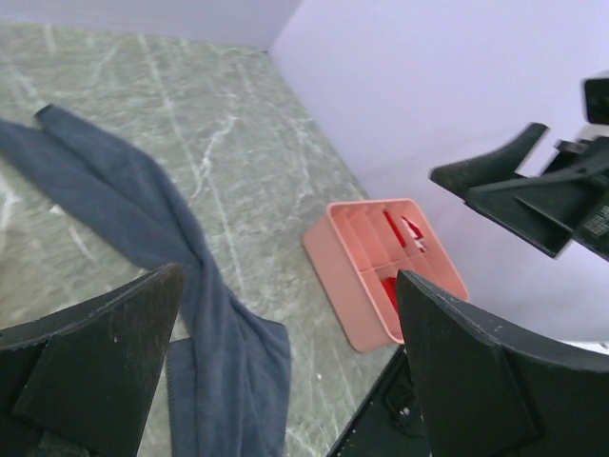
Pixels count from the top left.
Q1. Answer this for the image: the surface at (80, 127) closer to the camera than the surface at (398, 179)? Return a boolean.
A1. True

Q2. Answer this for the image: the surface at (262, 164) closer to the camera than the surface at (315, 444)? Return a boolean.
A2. False

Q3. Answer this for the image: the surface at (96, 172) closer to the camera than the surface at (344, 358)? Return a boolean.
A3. True

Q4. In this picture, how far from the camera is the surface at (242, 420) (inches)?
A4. 15.7 inches.

